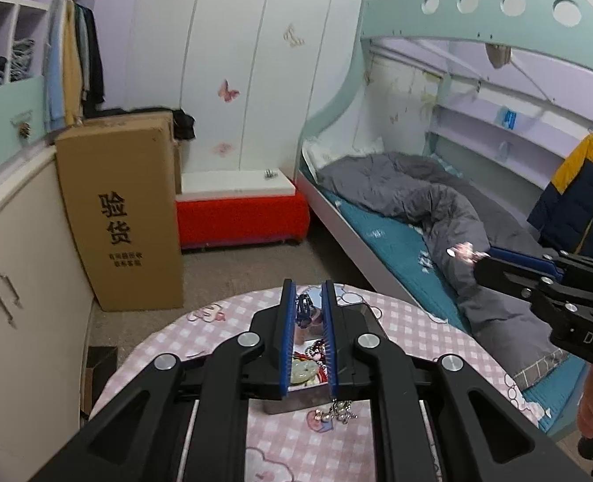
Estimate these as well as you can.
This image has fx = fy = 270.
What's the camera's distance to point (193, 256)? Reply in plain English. Relative to the camera, point (193, 256) sits at a depth of 1.501 m.
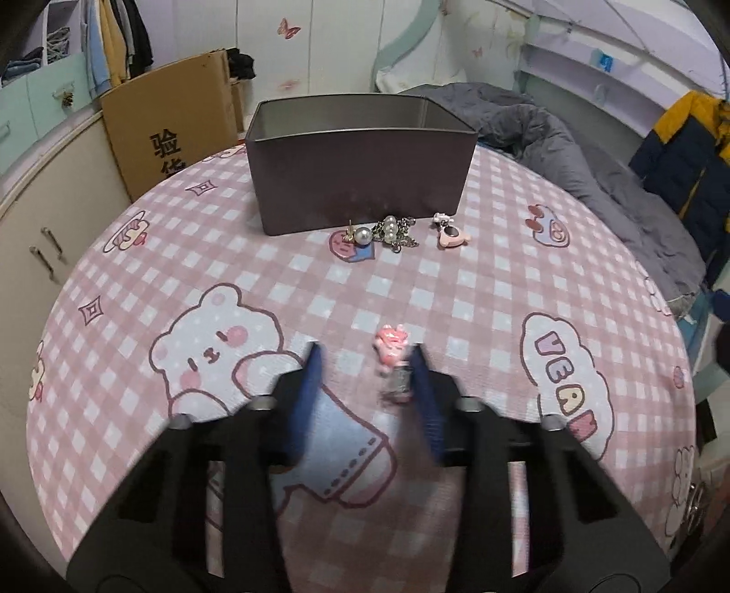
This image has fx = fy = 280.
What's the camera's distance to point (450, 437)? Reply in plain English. Relative to the camera, point (450, 437) sits at a depth of 0.068 m.
